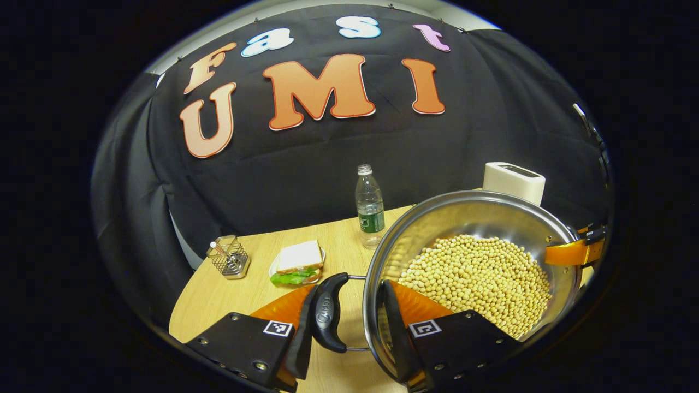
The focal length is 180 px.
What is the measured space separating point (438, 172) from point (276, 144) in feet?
2.10

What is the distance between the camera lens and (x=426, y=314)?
73mm

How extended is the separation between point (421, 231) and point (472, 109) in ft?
2.48

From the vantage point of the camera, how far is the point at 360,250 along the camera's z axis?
416 mm

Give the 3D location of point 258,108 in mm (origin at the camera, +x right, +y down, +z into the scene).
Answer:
(-329, -372, 490)

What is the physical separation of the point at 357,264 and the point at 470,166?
2.288 feet

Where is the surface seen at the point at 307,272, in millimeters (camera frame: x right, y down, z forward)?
(-86, 171, 326)

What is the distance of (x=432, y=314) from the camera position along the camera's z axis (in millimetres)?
73

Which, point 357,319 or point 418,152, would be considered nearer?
point 357,319

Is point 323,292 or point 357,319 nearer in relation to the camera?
point 323,292

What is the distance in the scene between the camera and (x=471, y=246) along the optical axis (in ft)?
0.61

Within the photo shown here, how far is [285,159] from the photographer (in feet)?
1.92

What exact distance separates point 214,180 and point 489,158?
1.29m

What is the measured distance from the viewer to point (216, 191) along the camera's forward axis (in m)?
0.61

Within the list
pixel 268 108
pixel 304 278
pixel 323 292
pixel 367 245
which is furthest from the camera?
pixel 268 108

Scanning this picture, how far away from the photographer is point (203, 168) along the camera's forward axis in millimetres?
554

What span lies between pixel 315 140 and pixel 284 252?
0.42 meters

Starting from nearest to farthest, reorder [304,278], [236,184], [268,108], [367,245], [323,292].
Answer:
[323,292] → [304,278] → [367,245] → [268,108] → [236,184]

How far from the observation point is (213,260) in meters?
0.32

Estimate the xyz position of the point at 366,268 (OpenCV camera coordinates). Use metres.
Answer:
(0.036, 0.170, 0.348)

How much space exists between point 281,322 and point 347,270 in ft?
1.00

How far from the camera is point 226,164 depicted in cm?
56.3
